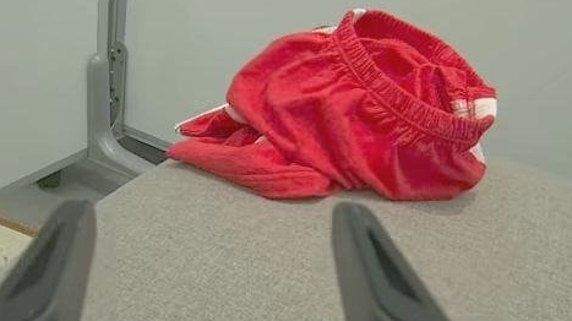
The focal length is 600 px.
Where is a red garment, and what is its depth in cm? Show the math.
Location: (360, 105)
Edge pixels: (228, 103), (495, 106)
Size in the image = sqrt((495 - 228)**2 + (106 - 103)**2) = 267 px
Physical size ~ 18.4 cm
Depth = focal length * physical size / size in the image = 600 * 18.4 / 267 = 41.3 cm
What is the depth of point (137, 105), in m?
1.13
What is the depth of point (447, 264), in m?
0.36
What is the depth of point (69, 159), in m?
1.04
